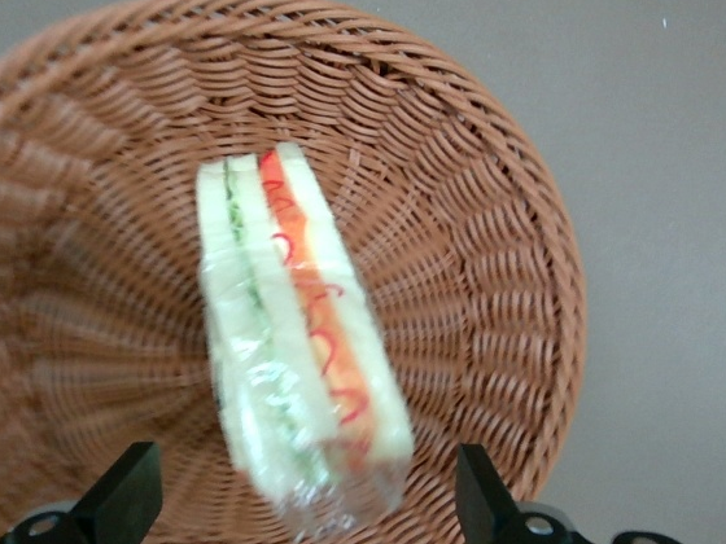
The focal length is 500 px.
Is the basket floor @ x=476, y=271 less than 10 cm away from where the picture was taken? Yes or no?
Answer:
no
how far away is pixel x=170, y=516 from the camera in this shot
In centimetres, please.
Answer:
Approximately 24.7 cm.
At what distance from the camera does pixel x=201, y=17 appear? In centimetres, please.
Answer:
It's roughly 18.5 cm from the lens.
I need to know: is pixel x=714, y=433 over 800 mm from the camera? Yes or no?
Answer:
no
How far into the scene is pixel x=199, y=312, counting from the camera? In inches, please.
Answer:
Roughly 9.4 in.
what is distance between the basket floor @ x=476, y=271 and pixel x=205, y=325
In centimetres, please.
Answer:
They're about 13.7 cm apart.
